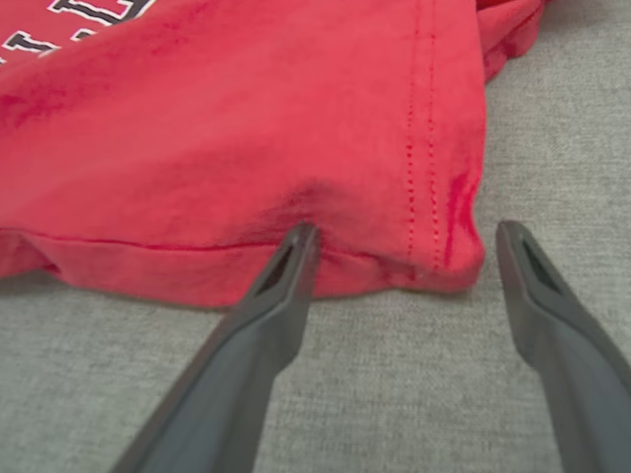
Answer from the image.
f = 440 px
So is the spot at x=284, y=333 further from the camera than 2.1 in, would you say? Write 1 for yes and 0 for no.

1

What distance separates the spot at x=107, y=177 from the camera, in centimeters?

about 12.3 cm

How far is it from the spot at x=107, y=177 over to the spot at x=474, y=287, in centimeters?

about 9.8 cm

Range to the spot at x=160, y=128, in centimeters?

about 14.0 cm

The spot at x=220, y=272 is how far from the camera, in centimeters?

about 11.9 cm

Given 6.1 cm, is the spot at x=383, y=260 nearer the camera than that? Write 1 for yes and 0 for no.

0

